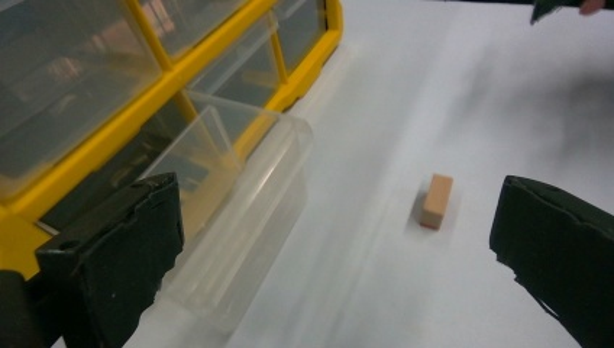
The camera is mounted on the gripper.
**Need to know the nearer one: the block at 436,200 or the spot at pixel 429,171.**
the block at 436,200

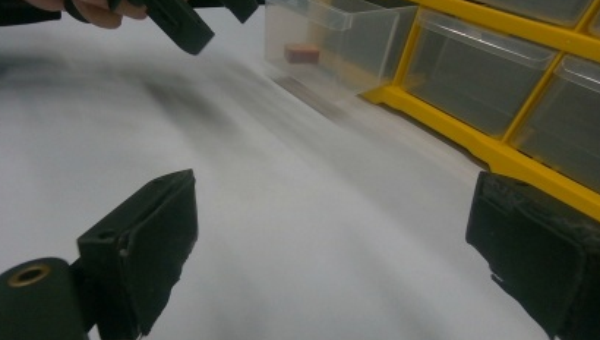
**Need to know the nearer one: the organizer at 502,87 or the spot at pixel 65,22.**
the organizer at 502,87

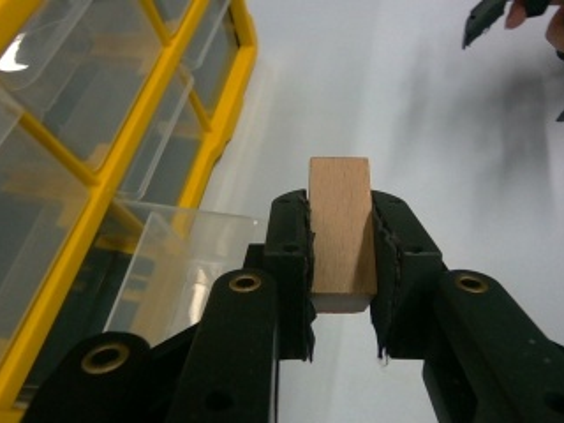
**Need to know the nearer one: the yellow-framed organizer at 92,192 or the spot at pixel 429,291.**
the spot at pixel 429,291

